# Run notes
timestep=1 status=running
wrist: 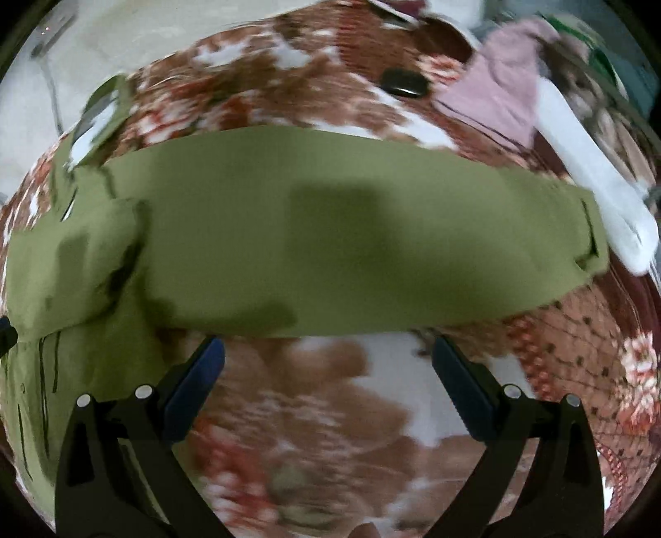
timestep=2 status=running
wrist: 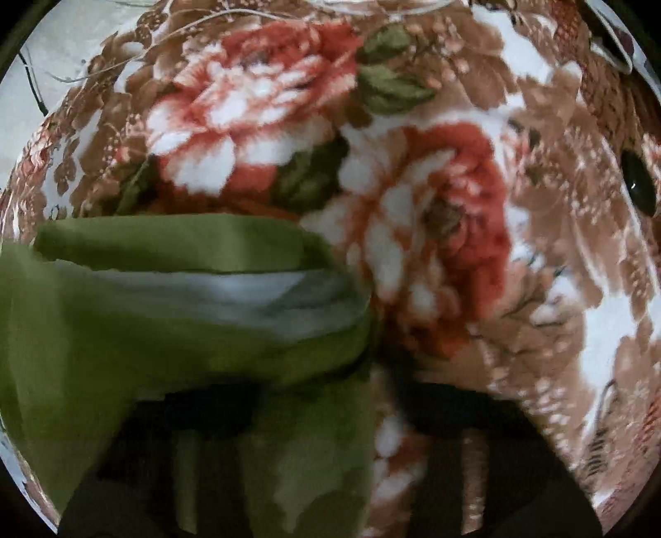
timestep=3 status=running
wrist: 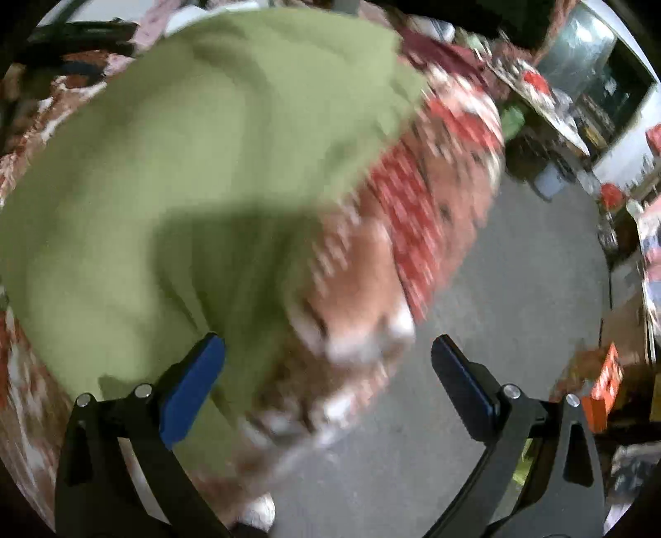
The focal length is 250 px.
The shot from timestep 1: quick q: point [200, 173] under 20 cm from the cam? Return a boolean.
False
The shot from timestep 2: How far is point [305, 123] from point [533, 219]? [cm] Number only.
14.7
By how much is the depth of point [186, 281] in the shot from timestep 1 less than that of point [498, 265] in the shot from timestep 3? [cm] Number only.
73.9
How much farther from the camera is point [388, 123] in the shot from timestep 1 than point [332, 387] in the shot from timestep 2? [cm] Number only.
21.0
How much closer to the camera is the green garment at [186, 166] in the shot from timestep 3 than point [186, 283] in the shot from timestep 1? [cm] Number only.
11.0
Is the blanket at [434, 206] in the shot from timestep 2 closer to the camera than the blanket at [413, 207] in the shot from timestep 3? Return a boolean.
True
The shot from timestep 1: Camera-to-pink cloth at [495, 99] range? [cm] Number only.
28.6
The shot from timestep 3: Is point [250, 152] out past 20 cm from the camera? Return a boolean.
False
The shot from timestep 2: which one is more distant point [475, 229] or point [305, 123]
point [305, 123]
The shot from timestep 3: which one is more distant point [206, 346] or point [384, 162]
point [384, 162]
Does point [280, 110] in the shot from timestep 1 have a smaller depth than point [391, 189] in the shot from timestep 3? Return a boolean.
False
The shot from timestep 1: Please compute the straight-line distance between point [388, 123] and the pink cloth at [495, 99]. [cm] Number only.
21.1
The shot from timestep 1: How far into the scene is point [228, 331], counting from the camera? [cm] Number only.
20.3
